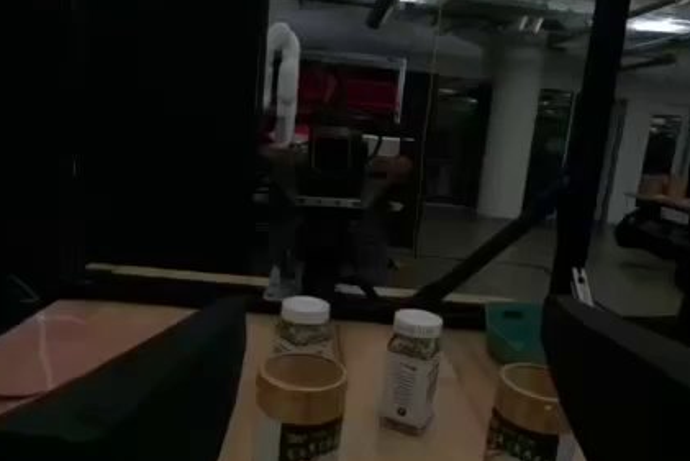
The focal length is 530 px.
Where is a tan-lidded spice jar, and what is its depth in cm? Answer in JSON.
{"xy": [302, 379], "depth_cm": 34.8}
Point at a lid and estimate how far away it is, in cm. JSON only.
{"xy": [305, 309], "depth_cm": 48.3}
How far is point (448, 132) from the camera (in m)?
5.16
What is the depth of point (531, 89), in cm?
512.7
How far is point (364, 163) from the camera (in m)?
0.65
